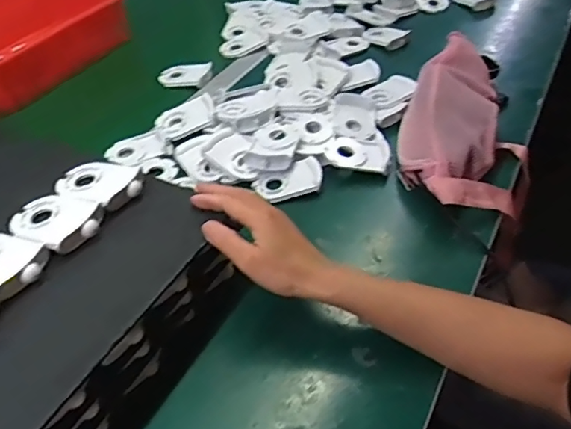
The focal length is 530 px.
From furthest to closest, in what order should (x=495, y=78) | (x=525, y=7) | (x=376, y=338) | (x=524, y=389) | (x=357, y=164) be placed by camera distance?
1. (x=525, y=7)
2. (x=495, y=78)
3. (x=357, y=164)
4. (x=376, y=338)
5. (x=524, y=389)

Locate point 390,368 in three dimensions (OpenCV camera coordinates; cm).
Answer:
(9.2, 13.5, 46.3)

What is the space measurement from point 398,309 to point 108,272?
257mm

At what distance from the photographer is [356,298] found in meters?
0.45

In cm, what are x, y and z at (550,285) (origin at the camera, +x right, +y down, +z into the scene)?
(57.7, 15.4, 112.6)

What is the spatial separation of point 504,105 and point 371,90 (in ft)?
0.64

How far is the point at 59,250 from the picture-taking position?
1.589 ft

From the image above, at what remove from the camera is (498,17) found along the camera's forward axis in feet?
3.03

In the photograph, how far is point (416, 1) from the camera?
3.297ft

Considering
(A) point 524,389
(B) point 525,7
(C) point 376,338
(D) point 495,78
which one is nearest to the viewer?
(A) point 524,389

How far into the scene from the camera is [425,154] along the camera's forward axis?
623 millimetres

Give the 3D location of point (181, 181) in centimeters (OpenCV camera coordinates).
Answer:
(-13.1, -4.2, 68.1)

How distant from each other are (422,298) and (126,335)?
0.24 m

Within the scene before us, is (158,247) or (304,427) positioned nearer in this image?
(304,427)

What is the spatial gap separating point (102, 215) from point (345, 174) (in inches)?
11.33

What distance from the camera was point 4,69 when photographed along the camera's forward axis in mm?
788

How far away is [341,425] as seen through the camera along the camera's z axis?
43.5 cm

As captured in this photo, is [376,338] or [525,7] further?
[525,7]

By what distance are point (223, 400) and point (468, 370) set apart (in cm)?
21.0

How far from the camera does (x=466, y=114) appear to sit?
0.62 meters

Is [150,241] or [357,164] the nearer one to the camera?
[150,241]

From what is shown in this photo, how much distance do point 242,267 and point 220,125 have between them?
321 millimetres

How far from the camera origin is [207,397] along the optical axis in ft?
1.55
